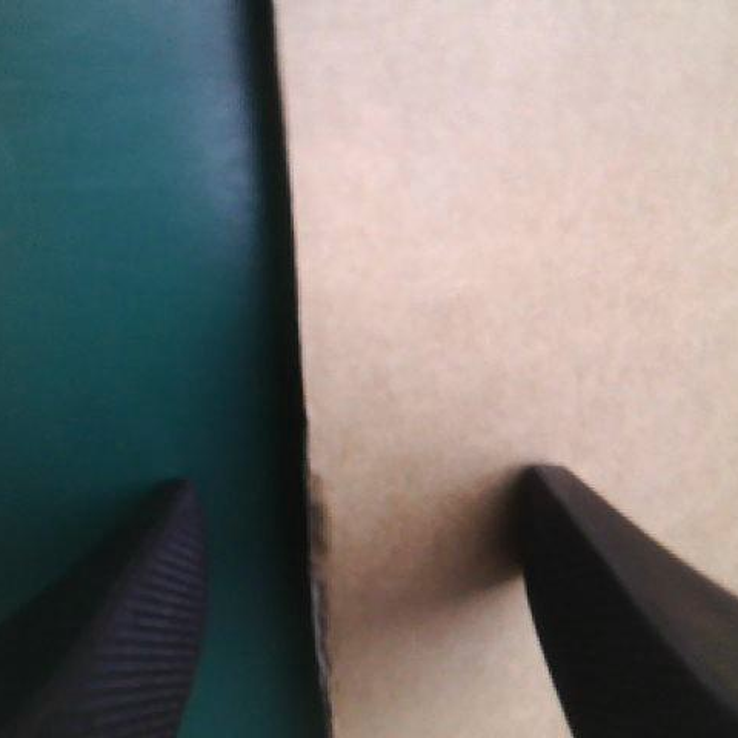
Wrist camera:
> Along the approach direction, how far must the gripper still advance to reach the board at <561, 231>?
approx. 0.7 cm
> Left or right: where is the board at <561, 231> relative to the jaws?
right
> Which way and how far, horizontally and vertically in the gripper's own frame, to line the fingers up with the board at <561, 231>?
right: 2.8 cm, up: 4.7 cm
